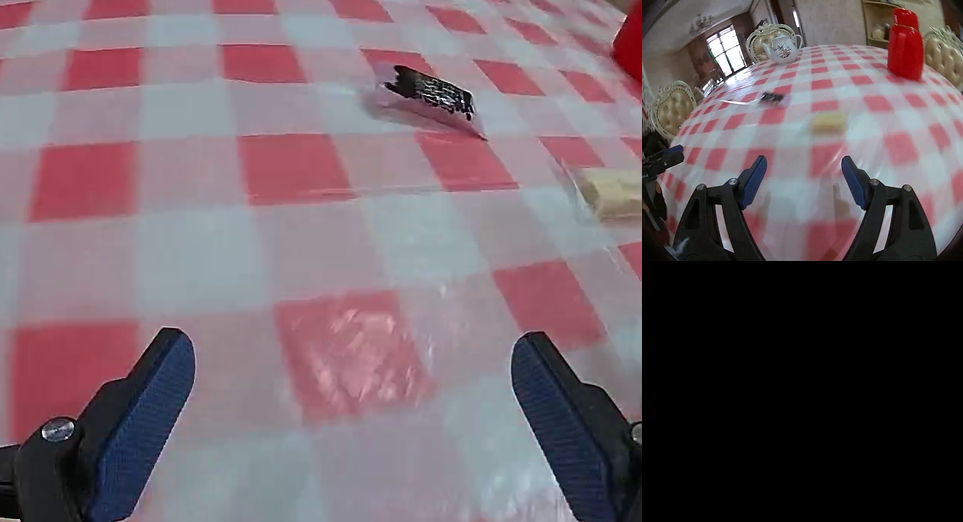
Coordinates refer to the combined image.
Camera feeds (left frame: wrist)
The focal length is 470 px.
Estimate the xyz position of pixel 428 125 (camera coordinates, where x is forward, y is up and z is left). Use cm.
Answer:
(29.8, 8.9, -7.1)

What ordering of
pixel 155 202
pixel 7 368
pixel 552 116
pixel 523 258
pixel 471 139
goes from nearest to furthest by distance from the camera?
pixel 7 368, pixel 155 202, pixel 523 258, pixel 471 139, pixel 552 116

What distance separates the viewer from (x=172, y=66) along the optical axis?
0.938 ft

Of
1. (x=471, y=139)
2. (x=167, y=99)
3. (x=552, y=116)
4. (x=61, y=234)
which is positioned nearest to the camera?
(x=61, y=234)

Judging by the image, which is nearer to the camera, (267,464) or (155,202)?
(267,464)

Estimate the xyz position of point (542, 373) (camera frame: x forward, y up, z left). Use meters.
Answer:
(0.097, -0.027, -0.050)

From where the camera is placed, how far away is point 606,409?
3.12 inches

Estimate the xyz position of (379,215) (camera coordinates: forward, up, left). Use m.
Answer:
(0.239, 0.023, -0.030)

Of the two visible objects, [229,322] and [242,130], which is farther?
[242,130]

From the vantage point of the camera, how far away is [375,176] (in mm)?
256

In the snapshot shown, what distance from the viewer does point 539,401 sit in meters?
0.10

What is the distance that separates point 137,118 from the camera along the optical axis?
0.818 feet

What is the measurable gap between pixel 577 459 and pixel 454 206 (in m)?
0.19

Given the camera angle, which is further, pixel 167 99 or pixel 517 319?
pixel 167 99

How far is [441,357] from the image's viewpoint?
194 mm

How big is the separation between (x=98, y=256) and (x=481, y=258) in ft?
0.61

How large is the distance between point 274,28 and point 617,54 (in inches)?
17.67

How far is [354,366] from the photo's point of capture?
0.611 feet

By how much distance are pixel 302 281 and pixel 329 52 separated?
0.688ft

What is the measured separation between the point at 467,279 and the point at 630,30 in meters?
0.48

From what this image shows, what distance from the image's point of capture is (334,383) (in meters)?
0.18

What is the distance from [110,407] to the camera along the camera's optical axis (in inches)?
3.40

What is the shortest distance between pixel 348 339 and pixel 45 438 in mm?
135
